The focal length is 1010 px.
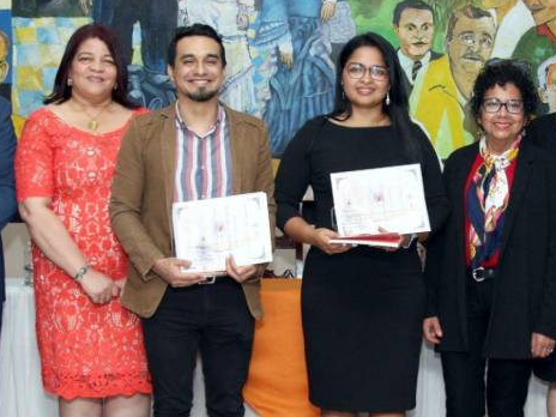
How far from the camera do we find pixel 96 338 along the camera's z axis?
10.8 ft

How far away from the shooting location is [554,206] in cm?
322

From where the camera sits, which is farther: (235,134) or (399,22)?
(399,22)

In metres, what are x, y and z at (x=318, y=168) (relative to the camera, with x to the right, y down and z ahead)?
(0.13, -0.13, 3.26)

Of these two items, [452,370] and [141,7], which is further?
[141,7]

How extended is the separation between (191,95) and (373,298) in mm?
862

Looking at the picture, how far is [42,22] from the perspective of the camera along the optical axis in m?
5.11

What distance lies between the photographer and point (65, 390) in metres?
3.31

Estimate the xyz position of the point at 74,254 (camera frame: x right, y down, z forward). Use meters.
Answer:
(-0.64, 0.15, 3.22)

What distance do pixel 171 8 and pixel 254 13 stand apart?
0.41m

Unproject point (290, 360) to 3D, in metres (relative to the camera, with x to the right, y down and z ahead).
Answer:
(0.05, 0.56, 3.73)

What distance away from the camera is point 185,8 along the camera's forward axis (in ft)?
16.6

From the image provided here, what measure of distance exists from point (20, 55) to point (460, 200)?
9.06 feet

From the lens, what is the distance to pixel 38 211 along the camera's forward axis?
128 inches

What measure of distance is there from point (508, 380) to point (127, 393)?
4.14ft

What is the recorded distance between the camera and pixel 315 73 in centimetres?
510

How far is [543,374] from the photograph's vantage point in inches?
136

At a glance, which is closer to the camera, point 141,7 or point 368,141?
point 368,141

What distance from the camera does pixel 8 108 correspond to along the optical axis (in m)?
3.48

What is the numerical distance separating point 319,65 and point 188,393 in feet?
7.64

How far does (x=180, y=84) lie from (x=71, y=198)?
0.52 m
